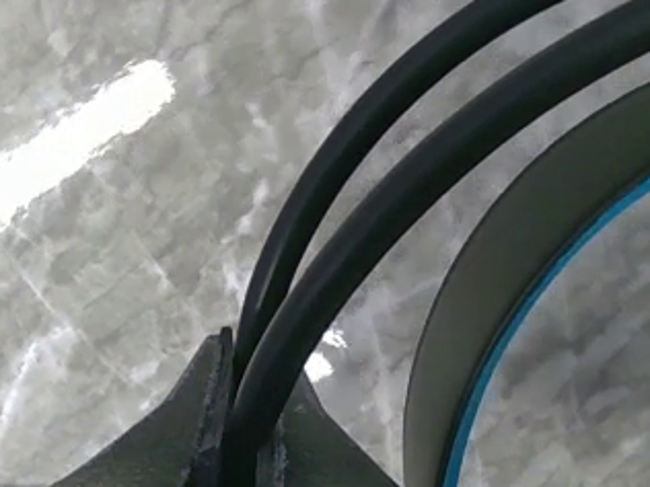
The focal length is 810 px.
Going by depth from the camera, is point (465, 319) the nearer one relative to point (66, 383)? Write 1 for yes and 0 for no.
1
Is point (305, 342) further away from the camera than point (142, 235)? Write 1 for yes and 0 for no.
0
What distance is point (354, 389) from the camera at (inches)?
Approximately 11 inches.
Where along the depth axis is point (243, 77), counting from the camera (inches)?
Approximately 10 inches.
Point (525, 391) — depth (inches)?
Approximately 11 inches.
